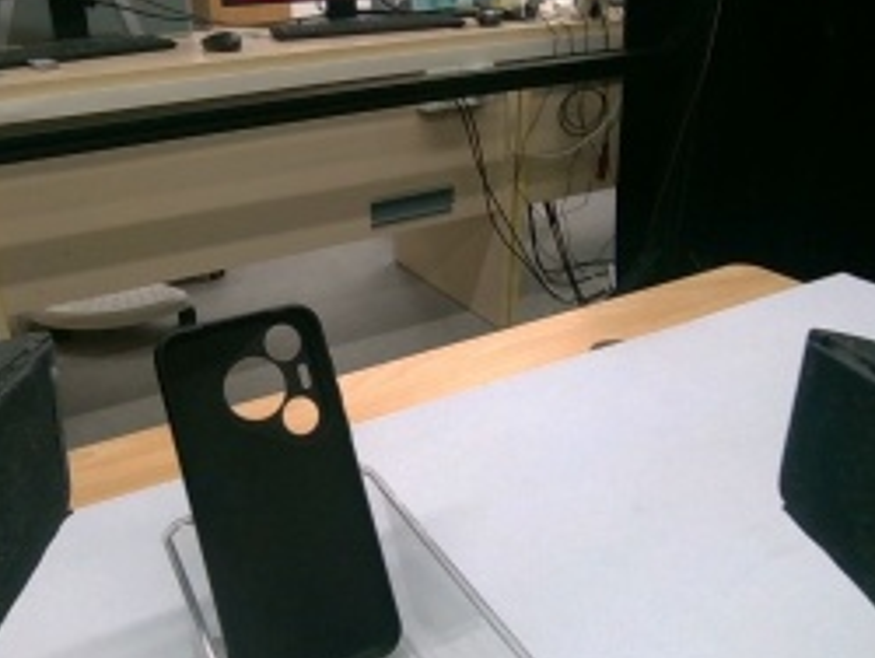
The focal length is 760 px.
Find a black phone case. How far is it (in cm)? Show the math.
Position in the image: (274, 484)
Edges: (198, 524), (361, 483)
Size in the image = √((361 - 198)² + (524 - 483)²) = 168 px
Real size ≈ 7.6 cm
Depth = focal length · real size / size in the image = 760 · 7.6 / 168 = 34.4 cm
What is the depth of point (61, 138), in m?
1.049
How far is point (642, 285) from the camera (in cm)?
163.1
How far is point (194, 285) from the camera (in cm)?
231.7
